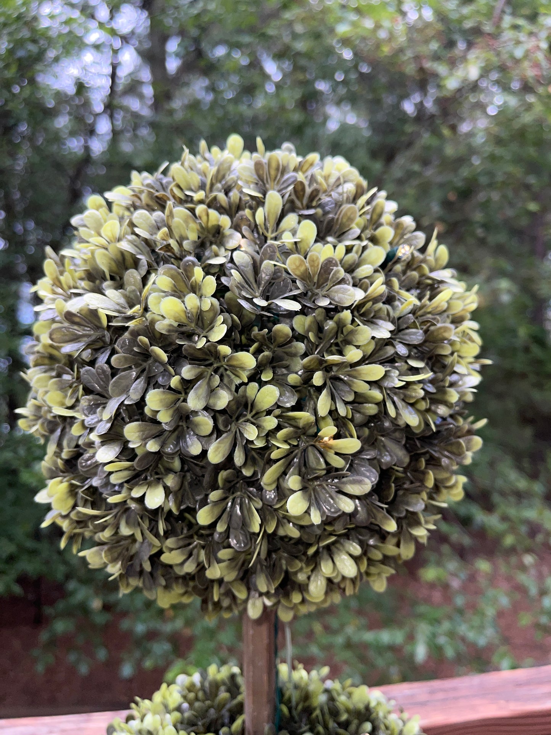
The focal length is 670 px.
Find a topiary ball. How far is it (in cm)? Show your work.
Pixel: (252, 381)
Edges: (252, 616), (259, 142)
Size in pixels = √((259 - 252)² + (616 - 142)²) = 474 px
Real size ≈ 27.0 cm
Distance from the camera = focal length × real size / size in pixels = 670 × 27.0 / 474 = 38.2 cm
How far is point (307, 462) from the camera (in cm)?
35.9
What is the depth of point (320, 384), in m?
0.360
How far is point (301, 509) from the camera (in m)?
0.346
